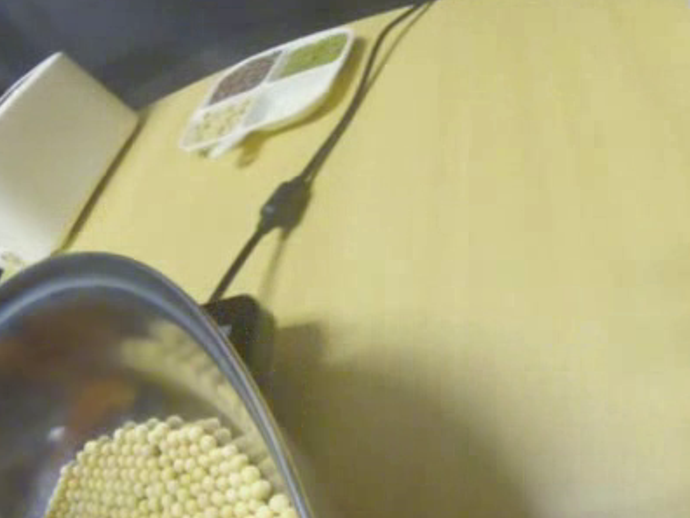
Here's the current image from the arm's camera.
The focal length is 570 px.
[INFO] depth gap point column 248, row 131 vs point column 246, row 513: 29.0 centimetres
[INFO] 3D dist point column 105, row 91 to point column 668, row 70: 55.8 centimetres
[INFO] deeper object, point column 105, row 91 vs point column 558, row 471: Point column 105, row 91
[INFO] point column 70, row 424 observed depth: 22.4 centimetres
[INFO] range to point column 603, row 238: 26.5 centimetres
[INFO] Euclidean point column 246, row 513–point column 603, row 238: 22.0 centimetres
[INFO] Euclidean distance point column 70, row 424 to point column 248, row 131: 31.4 centimetres
